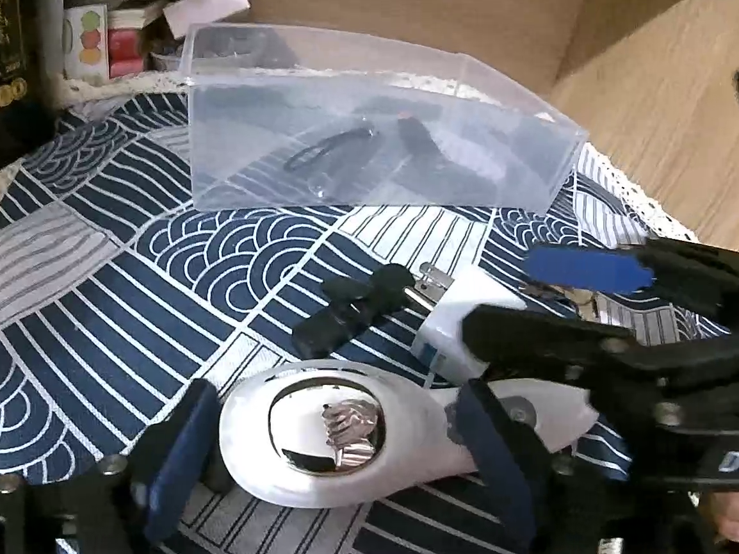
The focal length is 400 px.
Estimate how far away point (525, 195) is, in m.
0.254
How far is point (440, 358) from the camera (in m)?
0.141
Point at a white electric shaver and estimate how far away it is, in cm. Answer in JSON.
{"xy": [339, 439], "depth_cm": 9.2}
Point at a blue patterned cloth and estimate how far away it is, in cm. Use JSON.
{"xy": [83, 318], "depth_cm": 13.4}
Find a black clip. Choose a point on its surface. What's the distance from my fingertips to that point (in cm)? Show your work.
Where the fingertips would meet: pixel (338, 387), depth ≈ 13.1 cm
Black clip: pixel (352, 305), depth ≈ 15.8 cm
Forward = object depth - fingertip depth = 15.8 - 13.1 = 2.7 cm
Right of the fingertips ≈ 0.6 cm
Down from the fingertips ≈ -2.7 cm
Distance = √(forward² + right² + down²) = √(2.7² + 0.6² + (-2.7)²) = 3.9 cm
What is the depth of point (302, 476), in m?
0.086
